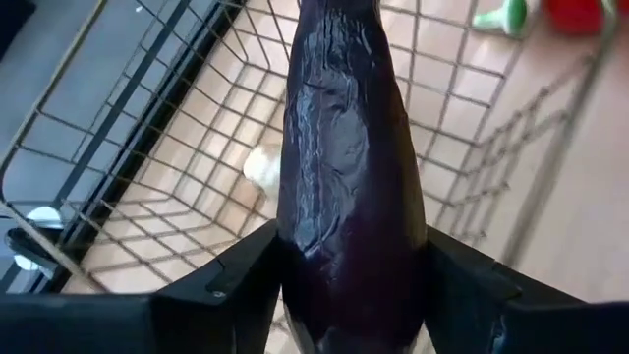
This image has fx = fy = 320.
How far in front of the end effector tip, along its axis, is the whitish garlic bulb at (260, 168)?
a) 8.7 cm
b) 13.6 cm
Answer:
b) 13.6 cm
How far off is the small green mushroom at (505, 19) from the fingertips in each gripper direction?
a) 13.3 cm left; 8.9 cm up; 17.2 cm forward
b) 13.3 cm right; 8.9 cm down; 17.2 cm forward
c) 13.3 cm right; 8.9 cm up; 17.2 cm forward
d) 13.3 cm left; 8.9 cm down; 17.2 cm forward
Answer:
c) 13.3 cm right; 8.9 cm up; 17.2 cm forward
Are the gripper and the whitish garlic bulb at (260, 168) aligned to within 4 cm?
a) No
b) Yes
Answer:
a) No
Estimate how far from the lens the eggplant at (350, 205) is.
a) 7.8 cm
b) 4.2 cm
Answer:
a) 7.8 cm
